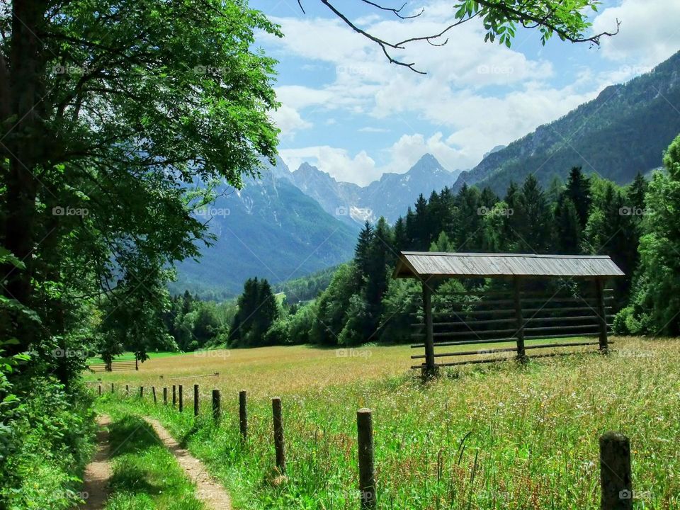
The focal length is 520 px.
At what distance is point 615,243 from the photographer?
52.7m

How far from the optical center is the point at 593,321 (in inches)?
934

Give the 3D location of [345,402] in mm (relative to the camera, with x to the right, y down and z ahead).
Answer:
(112, 3121, 11086)

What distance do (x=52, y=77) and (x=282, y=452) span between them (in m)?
8.94

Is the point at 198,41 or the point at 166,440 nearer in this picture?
the point at 198,41

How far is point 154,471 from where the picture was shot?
854cm

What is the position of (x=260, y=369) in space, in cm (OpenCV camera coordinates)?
(-603, 866, 3972)

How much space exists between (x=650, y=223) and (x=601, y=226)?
19382 millimetres

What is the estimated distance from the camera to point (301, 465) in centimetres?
696

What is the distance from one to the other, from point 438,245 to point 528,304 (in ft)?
101

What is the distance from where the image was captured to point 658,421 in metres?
6.26

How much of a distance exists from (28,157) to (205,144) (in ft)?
8.86

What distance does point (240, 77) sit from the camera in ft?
37.1

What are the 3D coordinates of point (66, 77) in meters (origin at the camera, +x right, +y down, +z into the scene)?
(-5.48, -3.56, 10.53)

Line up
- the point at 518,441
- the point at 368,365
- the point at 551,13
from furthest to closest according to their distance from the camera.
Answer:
the point at 368,365
the point at 518,441
the point at 551,13

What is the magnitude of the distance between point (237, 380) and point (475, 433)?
2382cm

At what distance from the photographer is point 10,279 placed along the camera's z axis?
7914 mm

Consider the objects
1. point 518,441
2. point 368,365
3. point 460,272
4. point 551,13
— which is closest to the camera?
point 551,13

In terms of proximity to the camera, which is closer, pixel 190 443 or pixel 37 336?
pixel 37 336

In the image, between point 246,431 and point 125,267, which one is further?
point 125,267

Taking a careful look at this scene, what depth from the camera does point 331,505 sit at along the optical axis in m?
5.40

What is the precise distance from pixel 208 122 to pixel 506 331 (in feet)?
39.1

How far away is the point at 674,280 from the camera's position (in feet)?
108
